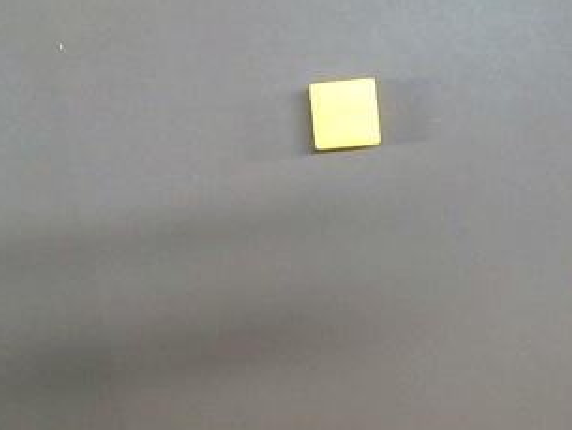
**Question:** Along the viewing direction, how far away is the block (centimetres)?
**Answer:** About 56.4 centimetres.

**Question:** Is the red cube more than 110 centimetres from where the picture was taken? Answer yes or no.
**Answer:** No red cube in view.

